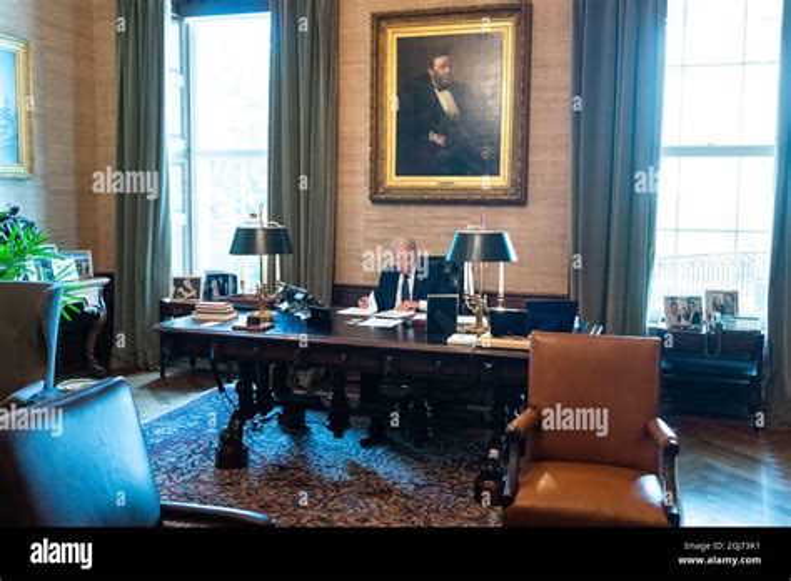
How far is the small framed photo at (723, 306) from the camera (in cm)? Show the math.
Endpoints: (704, 304), (738, 304)
Actual size ≈ 23.3 cm
Size in pixels = 738 - 704 = 34 px
Focal length ≈ 720 px
Depth = focal length * actual size / size in pixels = 720 * 23.3 / 34 = 493.4 cm
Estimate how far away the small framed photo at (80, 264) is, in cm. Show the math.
Endpoints: (61, 254), (92, 254)
Actual size ≈ 25.3 cm
Size in pixels = 92 - 61 = 31 px
Depth = focal length * actual size / size in pixels = 720 * 25.3 / 31 = 587.6 cm
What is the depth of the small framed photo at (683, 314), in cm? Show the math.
Endpoints: (663, 311), (702, 311)
Actual size ≈ 26.3 cm
Size in pixels = 702 - 663 = 39 px
Depth = focal length * actual size / size in pixels = 720 * 26.3 / 39 = 485.5 cm
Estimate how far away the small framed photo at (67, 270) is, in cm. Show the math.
Endpoints: (52, 269), (77, 269)
Actual size ≈ 19.7 cm
Size in pixels = 77 - 52 = 25 px
Depth = focal length * actual size / size in pixels = 720 * 19.7 / 25 = 567.4 cm
